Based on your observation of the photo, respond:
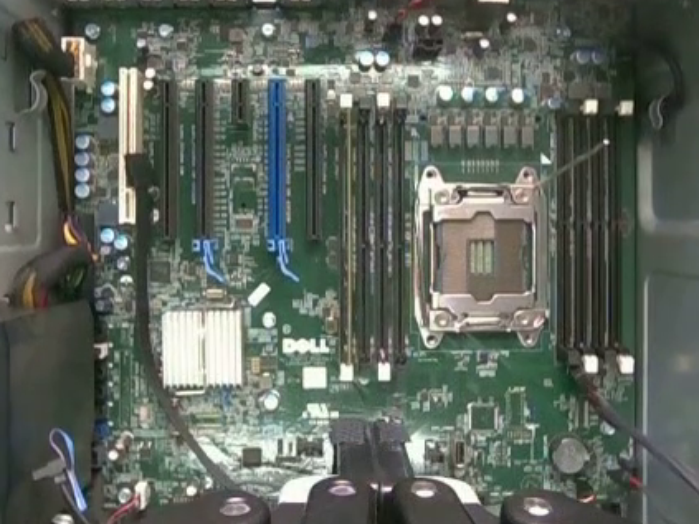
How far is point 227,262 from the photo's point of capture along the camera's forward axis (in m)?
0.368

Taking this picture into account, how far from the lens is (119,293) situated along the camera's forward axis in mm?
367

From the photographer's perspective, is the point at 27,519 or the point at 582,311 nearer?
the point at 27,519

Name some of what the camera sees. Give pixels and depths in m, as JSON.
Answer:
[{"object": "motherboard", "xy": [308, 385], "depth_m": 0.373}]

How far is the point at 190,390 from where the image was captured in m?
0.366

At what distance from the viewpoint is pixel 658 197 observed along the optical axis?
0.364 m

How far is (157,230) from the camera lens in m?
0.366

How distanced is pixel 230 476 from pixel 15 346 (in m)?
0.158

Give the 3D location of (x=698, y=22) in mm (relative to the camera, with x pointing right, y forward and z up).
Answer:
(171, 312, 117)

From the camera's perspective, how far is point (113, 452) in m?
0.362

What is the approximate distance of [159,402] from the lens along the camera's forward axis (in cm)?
36.1

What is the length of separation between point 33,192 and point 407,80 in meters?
0.210

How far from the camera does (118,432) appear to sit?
14.61 inches

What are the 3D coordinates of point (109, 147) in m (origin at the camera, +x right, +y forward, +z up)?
(-0.135, 0.361, 0.064)

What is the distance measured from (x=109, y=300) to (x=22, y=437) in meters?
0.112

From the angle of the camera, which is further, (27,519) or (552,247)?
(552,247)

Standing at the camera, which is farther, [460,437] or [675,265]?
[460,437]

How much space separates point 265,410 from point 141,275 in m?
0.103
